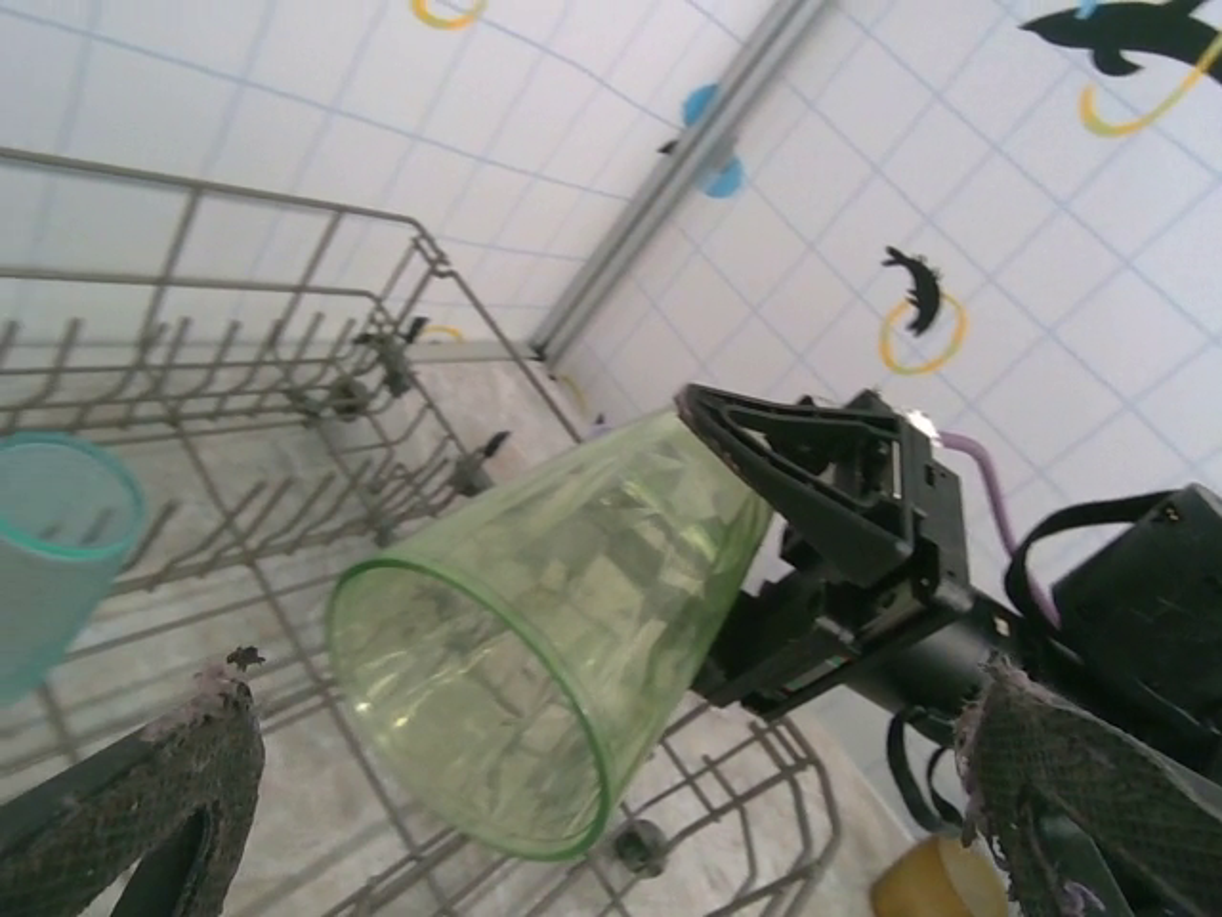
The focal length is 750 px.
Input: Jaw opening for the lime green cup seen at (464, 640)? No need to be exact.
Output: 0.08 meters
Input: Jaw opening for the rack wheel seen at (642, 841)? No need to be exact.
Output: 0.03 meters
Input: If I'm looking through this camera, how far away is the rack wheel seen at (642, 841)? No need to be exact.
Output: 0.46 meters
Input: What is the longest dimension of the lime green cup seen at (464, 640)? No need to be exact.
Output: 0.13 meters
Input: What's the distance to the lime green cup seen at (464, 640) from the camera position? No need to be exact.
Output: 0.22 meters
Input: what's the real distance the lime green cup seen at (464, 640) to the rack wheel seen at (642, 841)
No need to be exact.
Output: 0.31 meters
